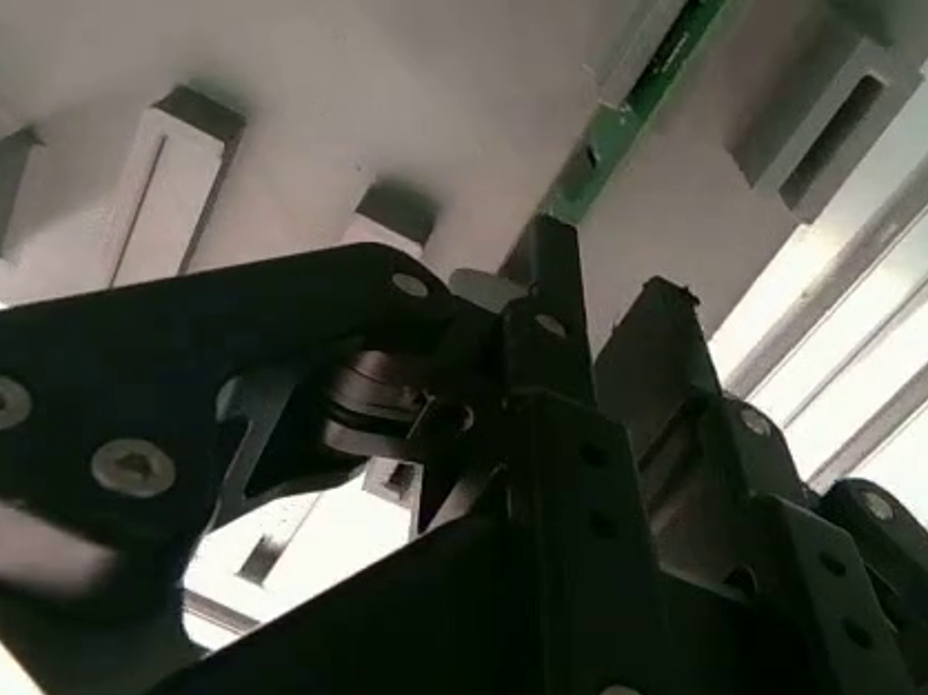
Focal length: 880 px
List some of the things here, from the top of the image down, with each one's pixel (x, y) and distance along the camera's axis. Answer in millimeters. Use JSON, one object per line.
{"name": "gray slotted block", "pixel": [846, 87], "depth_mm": 165}
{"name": "gray slotted block", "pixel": [180, 152], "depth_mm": 187}
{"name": "gray slotted block", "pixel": [396, 214], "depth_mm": 200}

